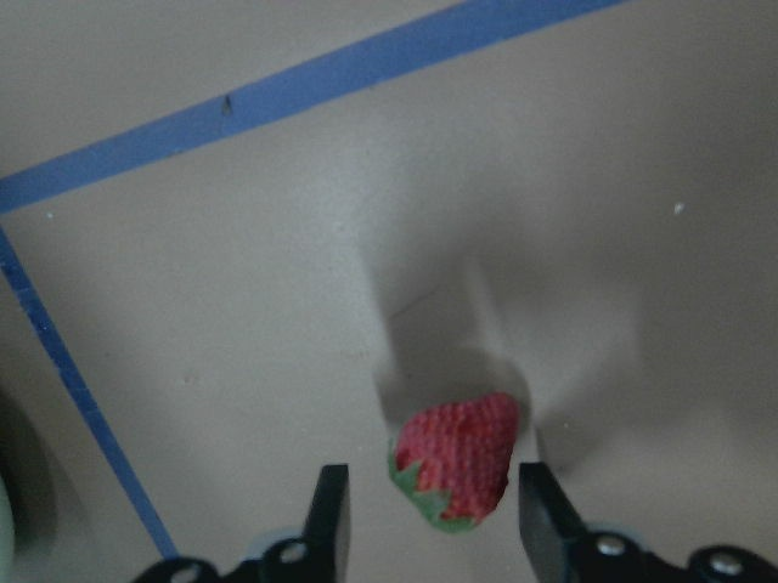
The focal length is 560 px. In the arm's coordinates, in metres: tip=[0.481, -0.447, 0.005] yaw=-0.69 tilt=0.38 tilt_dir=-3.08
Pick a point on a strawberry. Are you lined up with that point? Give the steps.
Strawberry: pixel (450, 460)
Where the gripper would land: (433, 496)
Error right in the picture: about 0.006 m
Error up in the picture: about 0.021 m
Picture right, in the arm's axes = (cos(yaw), sin(yaw)) = (cos(-0.69), sin(-0.69)) = (0.771, -0.637)
Picture up, in the arm's axes = (-sin(yaw), cos(yaw)) = (0.637, 0.771)
Move = error right * picture right + error up * picture up = 0.006 * (0.771, -0.637) + 0.021 * (0.637, 0.771) = (0.018, 0.012) m
Goal = tip + move = (0.481, -0.447) + (0.018, 0.012) = (0.499, -0.435) m
Distance to move = sqrt(0.018^2 + 0.012^2) = 0.022 m
Lined up (within 0.02 m)? 0.022 >= 0.02, so no
